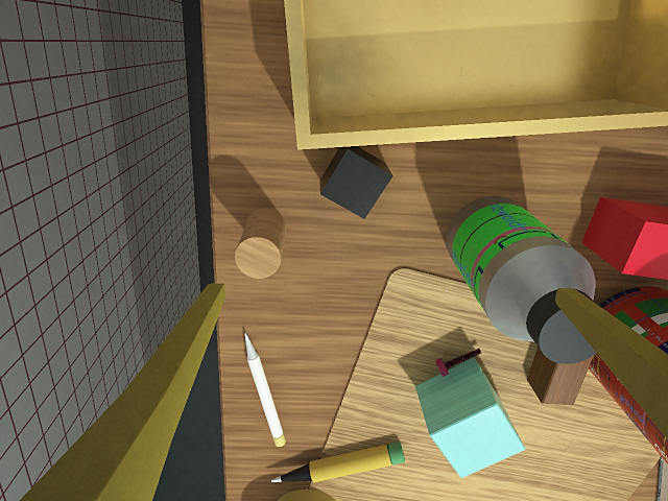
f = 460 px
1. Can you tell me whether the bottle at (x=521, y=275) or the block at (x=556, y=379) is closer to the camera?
bottle
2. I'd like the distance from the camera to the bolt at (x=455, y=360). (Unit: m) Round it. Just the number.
0.32
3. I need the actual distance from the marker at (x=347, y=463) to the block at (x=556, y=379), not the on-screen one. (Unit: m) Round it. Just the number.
0.16
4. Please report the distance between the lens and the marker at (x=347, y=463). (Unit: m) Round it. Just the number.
0.35
